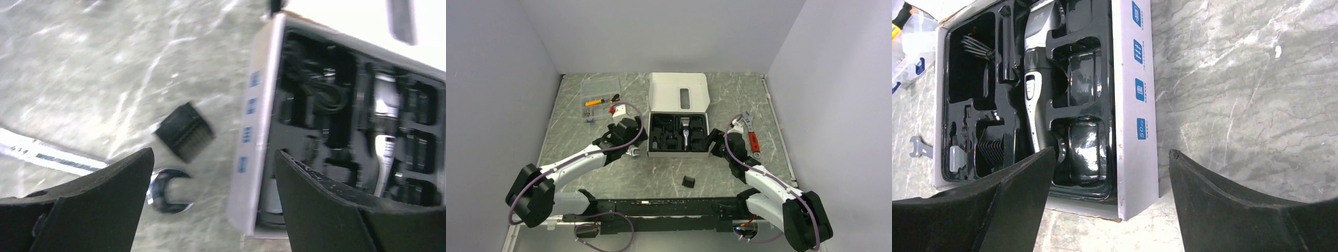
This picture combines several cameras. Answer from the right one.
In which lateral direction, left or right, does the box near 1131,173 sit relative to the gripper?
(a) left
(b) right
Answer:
(b)
